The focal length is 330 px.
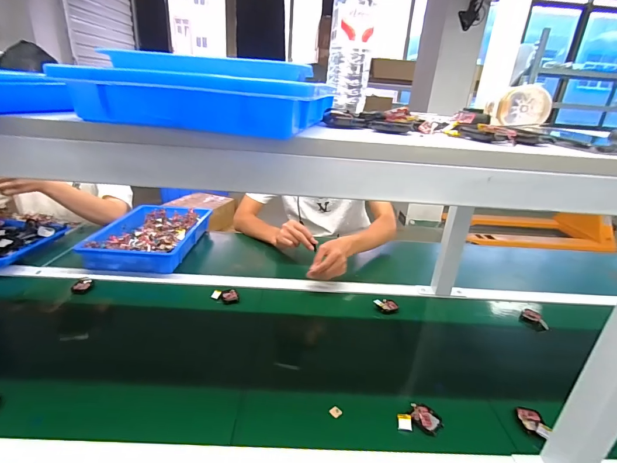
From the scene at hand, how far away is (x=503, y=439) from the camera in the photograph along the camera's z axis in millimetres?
487

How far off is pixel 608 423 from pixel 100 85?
24.72 inches

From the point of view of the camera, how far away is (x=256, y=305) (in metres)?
0.769

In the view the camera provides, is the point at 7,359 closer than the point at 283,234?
No

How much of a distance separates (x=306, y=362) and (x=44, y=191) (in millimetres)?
912

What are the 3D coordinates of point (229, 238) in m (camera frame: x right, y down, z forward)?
(-0.256, 0.022, 1.083)

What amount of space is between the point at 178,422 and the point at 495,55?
0.844 meters

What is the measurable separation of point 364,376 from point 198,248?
618 mm

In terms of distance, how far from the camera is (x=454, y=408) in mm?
532

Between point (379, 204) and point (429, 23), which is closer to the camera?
point (379, 204)

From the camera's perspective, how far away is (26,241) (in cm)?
83.4

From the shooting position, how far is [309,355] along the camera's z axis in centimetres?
110.7

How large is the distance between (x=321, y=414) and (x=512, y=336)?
0.526m

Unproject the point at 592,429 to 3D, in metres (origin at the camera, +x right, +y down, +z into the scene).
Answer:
(0.338, 0.236, 0.399)

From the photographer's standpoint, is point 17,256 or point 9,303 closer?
point 17,256

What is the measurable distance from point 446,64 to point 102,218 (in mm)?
2280

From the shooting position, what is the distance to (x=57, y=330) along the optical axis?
1081mm

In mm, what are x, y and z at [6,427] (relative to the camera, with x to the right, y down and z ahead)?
(-395, 256, 437)

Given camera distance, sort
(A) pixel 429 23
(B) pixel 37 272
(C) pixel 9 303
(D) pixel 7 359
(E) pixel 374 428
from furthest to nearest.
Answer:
(A) pixel 429 23, (D) pixel 7 359, (C) pixel 9 303, (B) pixel 37 272, (E) pixel 374 428

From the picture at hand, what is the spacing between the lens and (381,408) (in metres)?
0.519

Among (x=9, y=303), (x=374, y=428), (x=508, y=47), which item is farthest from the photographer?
(x=9, y=303)

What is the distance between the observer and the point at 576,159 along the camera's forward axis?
1.109ft

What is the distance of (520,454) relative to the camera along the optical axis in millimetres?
466
